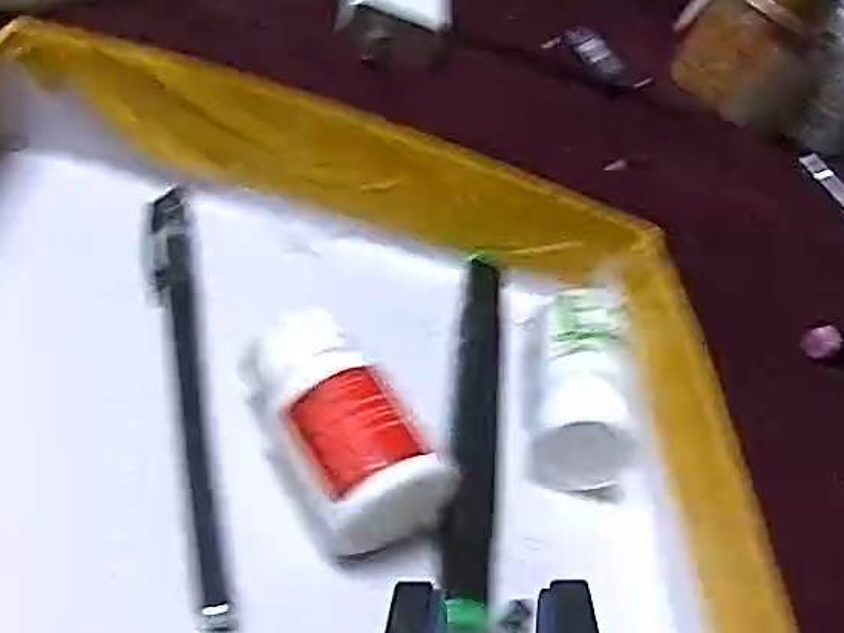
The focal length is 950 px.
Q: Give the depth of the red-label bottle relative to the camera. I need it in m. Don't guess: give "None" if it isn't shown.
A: 0.214
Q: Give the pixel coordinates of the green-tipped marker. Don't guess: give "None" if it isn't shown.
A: 477,436
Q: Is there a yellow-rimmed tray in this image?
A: yes
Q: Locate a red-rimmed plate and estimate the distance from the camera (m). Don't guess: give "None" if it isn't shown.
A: None
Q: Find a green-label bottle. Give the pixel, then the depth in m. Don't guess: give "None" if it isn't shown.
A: 584,382, 0.267 m
